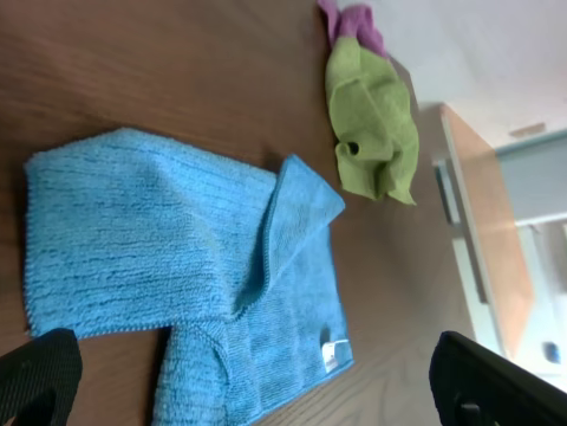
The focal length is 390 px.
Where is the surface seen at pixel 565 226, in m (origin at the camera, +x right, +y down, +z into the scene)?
(2.406, 0.117, 3.471)

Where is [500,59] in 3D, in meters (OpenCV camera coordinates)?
(0.572, -0.406, 1.061)

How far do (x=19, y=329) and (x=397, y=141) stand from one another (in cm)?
52.0

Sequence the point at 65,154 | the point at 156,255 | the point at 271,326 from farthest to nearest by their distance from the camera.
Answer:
the point at 271,326, the point at 156,255, the point at 65,154

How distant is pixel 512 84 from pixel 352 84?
40.16 inches

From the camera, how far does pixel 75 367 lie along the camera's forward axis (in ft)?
0.295

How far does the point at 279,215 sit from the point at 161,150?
0.122 meters

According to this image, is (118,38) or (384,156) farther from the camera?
(384,156)

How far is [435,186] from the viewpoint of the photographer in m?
0.953

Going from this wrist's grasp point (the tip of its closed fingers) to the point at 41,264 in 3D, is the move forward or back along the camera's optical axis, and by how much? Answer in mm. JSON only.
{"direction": "forward", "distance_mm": 70}

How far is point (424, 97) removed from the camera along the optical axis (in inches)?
47.28

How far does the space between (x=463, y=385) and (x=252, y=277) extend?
209 millimetres

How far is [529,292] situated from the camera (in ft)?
6.857

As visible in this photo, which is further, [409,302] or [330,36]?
[409,302]

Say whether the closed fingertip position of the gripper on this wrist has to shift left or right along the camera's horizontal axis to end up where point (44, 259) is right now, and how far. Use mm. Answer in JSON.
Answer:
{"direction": "left", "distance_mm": 100}

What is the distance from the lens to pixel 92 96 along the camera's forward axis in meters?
0.220

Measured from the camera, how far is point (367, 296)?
1.582ft

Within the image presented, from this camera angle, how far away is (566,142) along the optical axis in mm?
3021

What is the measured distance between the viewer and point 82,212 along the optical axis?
0.600ft

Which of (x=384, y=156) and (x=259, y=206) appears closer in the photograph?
(x=259, y=206)

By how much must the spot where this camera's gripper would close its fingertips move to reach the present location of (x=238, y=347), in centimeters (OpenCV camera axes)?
(-2.3, 5.8, 16.7)

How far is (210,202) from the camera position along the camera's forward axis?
263 millimetres

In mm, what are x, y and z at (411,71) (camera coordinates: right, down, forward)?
(322, -358, 998)

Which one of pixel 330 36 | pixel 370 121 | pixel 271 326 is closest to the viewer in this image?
pixel 271 326

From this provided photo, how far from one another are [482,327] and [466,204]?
14.12 inches

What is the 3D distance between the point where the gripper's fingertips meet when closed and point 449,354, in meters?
0.047

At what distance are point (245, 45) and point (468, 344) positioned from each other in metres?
0.360
